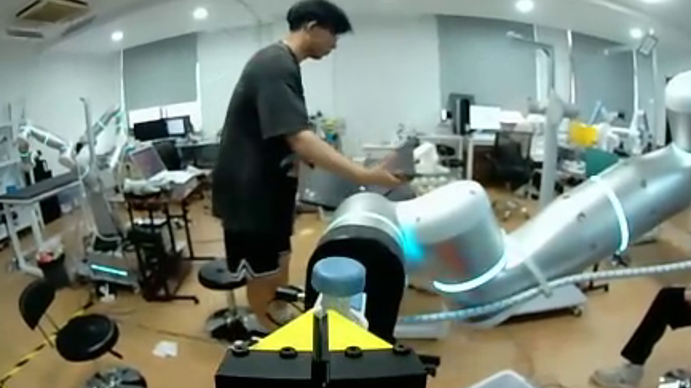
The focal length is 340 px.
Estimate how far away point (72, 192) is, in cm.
420.9
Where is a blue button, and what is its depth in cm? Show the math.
Pixel: (339, 277)
Endpoints: (311, 277), (364, 277)
Size in pixels = 364 - 311 = 53 px
Physical size ≈ 1.8 cm
Distance from the camera = focal length * physical size / size in pixels = 340 * 1.8 / 53 = 11.5 cm
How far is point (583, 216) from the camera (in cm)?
29.3
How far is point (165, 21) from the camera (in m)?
3.896
